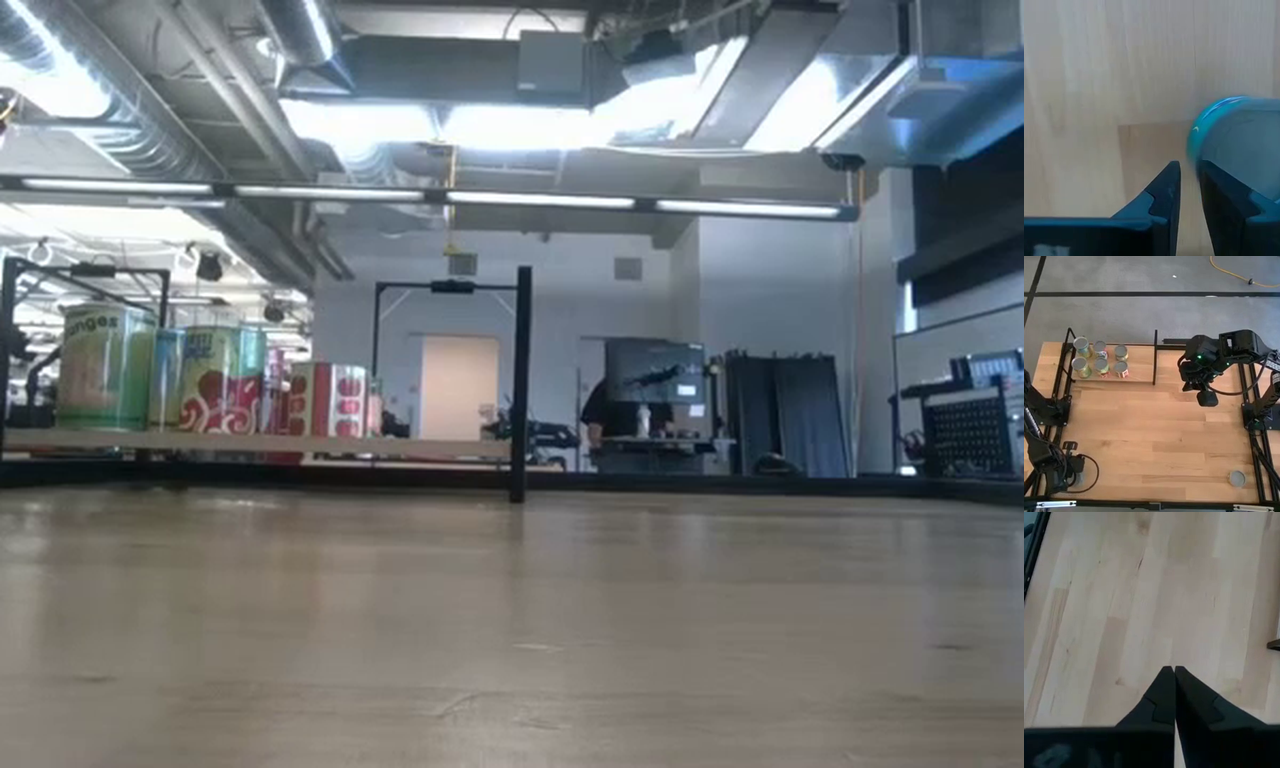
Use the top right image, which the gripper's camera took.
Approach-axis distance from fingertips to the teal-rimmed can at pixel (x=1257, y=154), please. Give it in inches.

about 1.1 in

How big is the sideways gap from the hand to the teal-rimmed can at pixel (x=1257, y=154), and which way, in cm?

right by 4.5 cm

